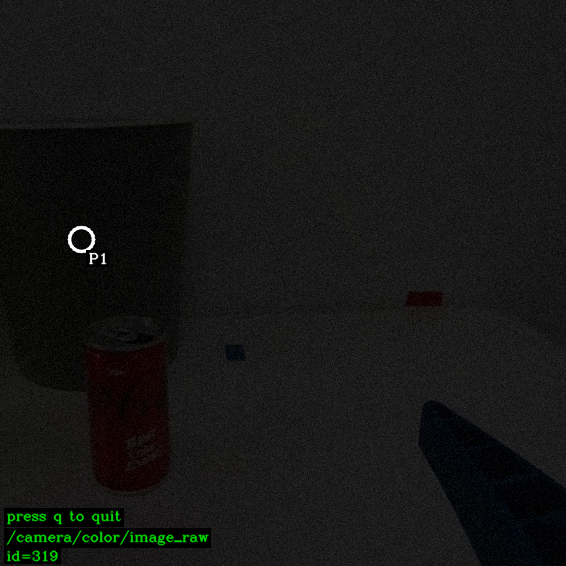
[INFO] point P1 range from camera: 47cm
